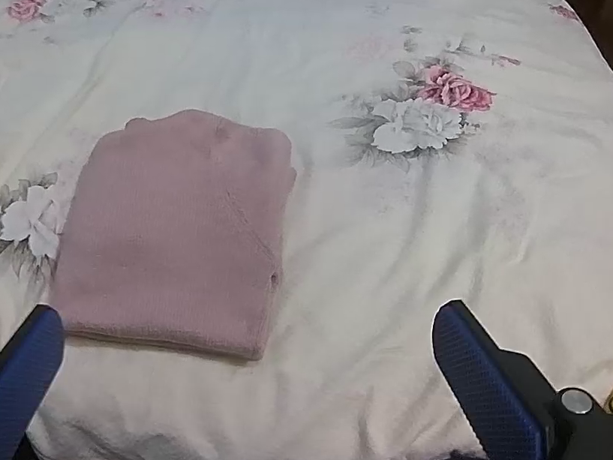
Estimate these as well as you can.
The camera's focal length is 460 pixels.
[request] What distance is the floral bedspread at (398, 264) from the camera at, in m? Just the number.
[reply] 0.456
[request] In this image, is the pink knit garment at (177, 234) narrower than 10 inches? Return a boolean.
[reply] true
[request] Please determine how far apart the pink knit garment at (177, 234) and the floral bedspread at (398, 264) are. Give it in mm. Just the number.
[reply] 229
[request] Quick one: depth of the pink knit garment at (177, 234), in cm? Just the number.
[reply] 42.9
